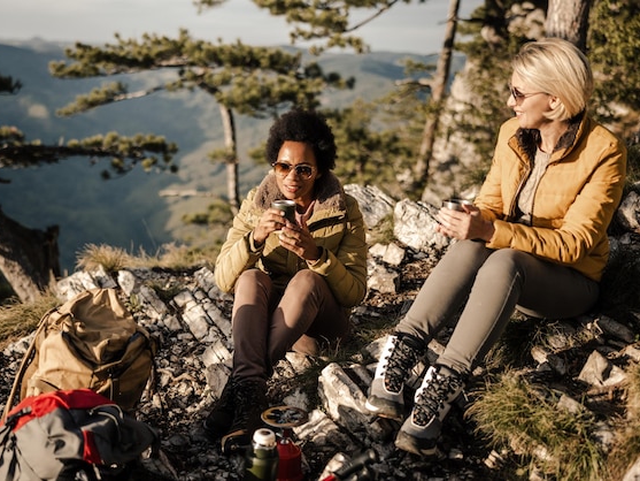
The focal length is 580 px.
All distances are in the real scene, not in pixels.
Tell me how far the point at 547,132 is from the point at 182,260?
172 inches

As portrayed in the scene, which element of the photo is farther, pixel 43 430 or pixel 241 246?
pixel 241 246

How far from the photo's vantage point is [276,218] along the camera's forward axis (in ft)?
10.6

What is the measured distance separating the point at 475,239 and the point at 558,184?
1.90 feet

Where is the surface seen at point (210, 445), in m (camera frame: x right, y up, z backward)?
(-0.62, -1.17, -3.28)

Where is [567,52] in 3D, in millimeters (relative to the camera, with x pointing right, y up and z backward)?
(1252, 952, -2947)

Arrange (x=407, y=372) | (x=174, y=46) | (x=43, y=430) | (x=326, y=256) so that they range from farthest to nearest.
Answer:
(x=174, y=46), (x=326, y=256), (x=407, y=372), (x=43, y=430)

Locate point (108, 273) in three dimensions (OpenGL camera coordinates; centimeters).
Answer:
(-219, -34, -591)

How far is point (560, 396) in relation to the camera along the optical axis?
3.00 m

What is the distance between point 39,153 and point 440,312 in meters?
12.5

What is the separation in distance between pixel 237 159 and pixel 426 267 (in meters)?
15.5

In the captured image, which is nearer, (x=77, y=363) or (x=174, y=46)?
(x=77, y=363)

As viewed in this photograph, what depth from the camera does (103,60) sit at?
17536 millimetres

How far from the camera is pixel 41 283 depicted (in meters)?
9.67

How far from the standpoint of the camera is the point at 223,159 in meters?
19.6

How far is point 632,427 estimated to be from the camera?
2614mm

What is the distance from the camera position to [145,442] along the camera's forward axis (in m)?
2.71

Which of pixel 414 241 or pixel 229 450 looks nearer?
pixel 229 450

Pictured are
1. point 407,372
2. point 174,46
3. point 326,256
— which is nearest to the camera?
point 407,372

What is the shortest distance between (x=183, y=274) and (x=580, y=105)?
433 centimetres

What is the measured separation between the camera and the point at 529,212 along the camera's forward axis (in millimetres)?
3339

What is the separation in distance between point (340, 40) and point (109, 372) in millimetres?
14254

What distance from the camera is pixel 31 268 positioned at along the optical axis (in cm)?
955
